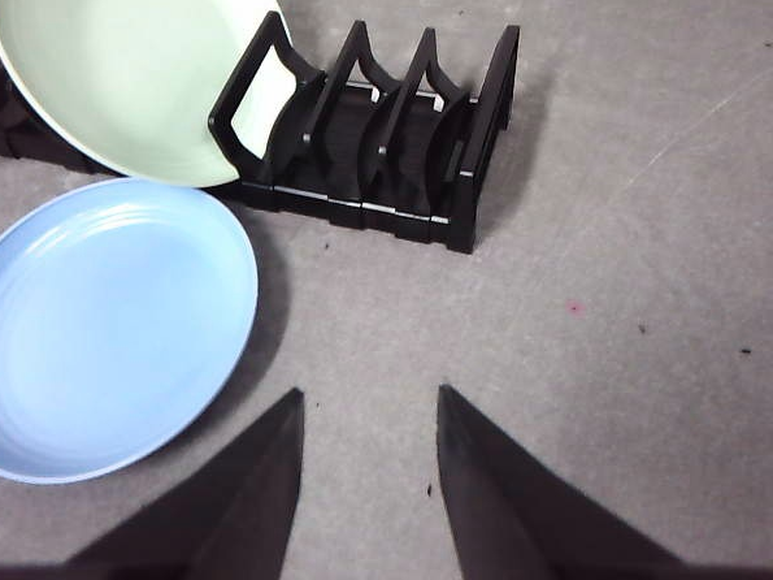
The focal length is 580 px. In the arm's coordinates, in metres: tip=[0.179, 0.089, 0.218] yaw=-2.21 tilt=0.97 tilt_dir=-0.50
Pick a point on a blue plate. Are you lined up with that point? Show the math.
Blue plate: pixel (99, 327)
Where the gripper would land if lowered straight down: (444, 548)
Gap right in the picture ≈ -0.204 m
Gap up in the picture ≈ 0.127 m
Picture right, in the arm's axes = (cos(yaw), sin(yaw)) = (cos(-2.21), sin(-2.21)) = (-0.597, -0.803)
Picture up, in the arm's axes = (-sin(yaw), cos(yaw)) = (0.803, -0.597)
Move = gap right × picture right + gap up × picture up = -0.204 × (-0.597, -0.803) + 0.127 × (0.803, -0.597) = (0.224, 0.088) m
New position = tip + move = (0.179, 0.089) + (0.224, 0.088) = (0.403, 0.177) m
Distance to move = √(0.224² + 0.088²) = 0.241 m
Lined up (within 0.02 m)? 0.241 ≥ 0.02, so no
